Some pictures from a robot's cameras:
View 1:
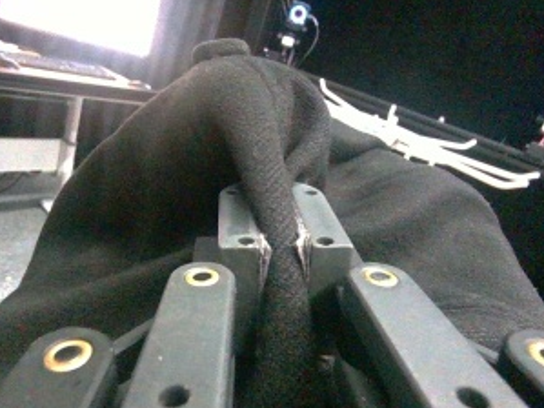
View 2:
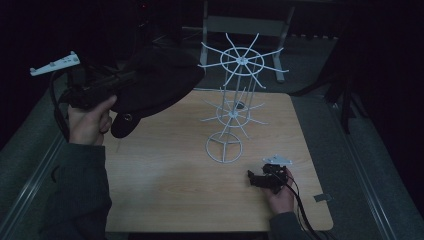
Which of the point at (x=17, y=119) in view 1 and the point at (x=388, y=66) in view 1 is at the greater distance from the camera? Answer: the point at (x=17, y=119) in view 1
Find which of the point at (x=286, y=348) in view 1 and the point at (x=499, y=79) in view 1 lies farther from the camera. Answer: That would be the point at (x=499, y=79) in view 1.
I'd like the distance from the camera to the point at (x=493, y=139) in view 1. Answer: About 1.23 meters from the camera.
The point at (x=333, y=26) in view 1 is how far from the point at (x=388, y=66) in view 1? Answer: Somewhere around 0.28 meters.
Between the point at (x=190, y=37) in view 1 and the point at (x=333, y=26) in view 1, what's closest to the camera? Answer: The point at (x=333, y=26) in view 1 is closest.
